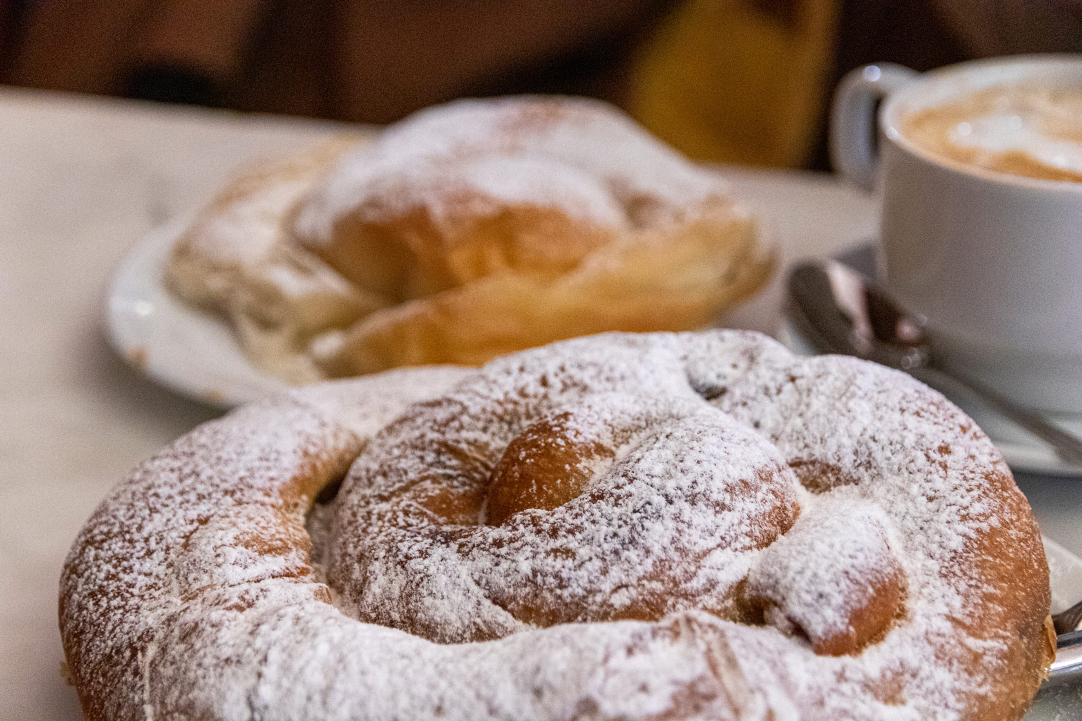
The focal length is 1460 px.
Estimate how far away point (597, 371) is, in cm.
25.9
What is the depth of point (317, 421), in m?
0.271
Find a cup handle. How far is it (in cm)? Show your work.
Position in the image: (862, 118)
Opposite edges: (845, 176), (878, 63)
Size in pixels = √((878 − 845)² + (176 − 63)²) = 118 px
Physical size ≈ 3.1 cm
Depth = focal length × physical size / size in pixels = 1460 × 3.1 / 118 = 38.4 cm
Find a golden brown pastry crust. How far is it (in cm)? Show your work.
Position in the image: (469, 240)
Opposite edges: (167, 270), (751, 219)
Size in pixels = √((751 − 167)² + (270 − 219)²) = 586 px
Physical size ≈ 14.6 cm
Depth = focal length × physical size / size in pixels = 1460 × 14.6 / 586 = 36.4 cm
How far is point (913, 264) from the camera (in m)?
0.327
